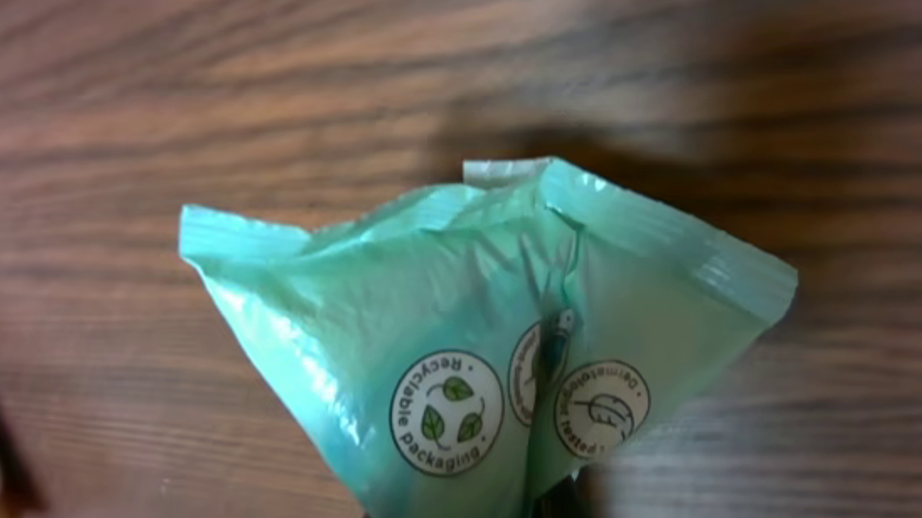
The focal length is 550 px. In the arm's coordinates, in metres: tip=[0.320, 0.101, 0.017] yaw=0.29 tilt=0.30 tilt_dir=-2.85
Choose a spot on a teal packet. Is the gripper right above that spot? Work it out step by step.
Teal packet: at (487, 327)
Going straight down, the gripper lands at: (511, 403)
Error right in the image ≈ 0.004 m
Error up in the image ≈ 0.037 m
Image right, in the arm's axes = (cos(yaw), sin(yaw)) = (cos(0.29), sin(0.29)) = (0.958, 0.286)
Image up, in the arm's axes = (-sin(yaw), cos(yaw)) = (-0.286, 0.958)
Move = error right * image right + error up * image up = 0.004 * (0.958, 0.286) + 0.037 * (-0.286, 0.958) = (-0.007, 0.037) m
Target = tip + move = (0.320, 0.101) + (-0.007, 0.037) = (0.313, 0.138) m
Length of the move = sqrt((-0.007)^2 + 0.037^2) = 0.038 m
Lined up (within 0.02 m)? 0.038 >= 0.02, so no
